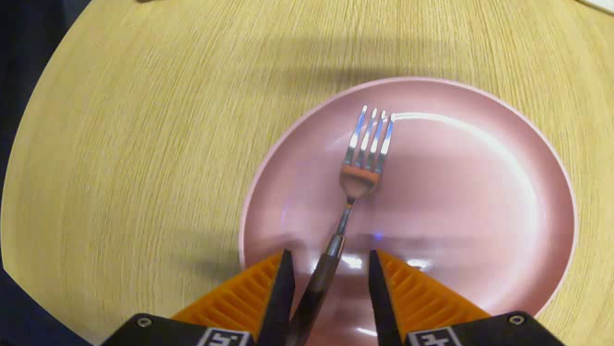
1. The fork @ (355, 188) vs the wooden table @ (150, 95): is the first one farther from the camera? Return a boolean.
False
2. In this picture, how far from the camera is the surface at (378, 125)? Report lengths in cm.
~19.1 cm
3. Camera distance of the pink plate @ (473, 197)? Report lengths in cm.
~17.6 cm
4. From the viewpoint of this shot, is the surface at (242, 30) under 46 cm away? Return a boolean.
True
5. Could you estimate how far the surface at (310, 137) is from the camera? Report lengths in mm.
~182 mm
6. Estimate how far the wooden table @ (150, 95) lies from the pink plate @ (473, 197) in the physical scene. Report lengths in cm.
~27.7 cm
